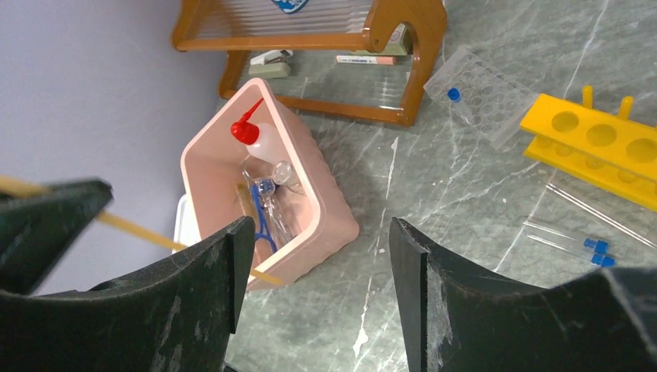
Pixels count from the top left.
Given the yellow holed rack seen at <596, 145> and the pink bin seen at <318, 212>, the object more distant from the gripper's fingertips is the yellow holed rack.
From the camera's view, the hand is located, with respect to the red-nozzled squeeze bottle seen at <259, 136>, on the right.
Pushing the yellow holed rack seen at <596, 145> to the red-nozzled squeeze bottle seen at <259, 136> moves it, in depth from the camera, farther
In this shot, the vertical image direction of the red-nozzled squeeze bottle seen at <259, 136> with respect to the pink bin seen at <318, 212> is up.
